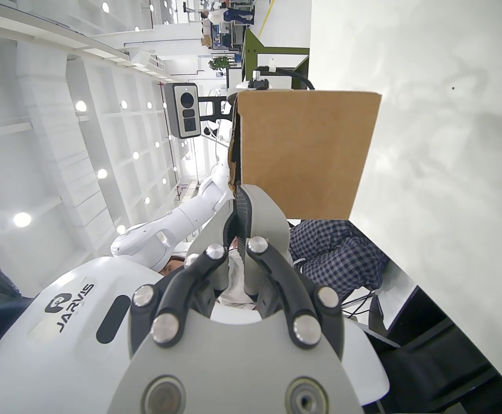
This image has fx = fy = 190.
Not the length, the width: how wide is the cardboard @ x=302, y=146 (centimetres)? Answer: about 9.4 centimetres
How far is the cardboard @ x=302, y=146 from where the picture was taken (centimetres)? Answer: about 12.2 centimetres
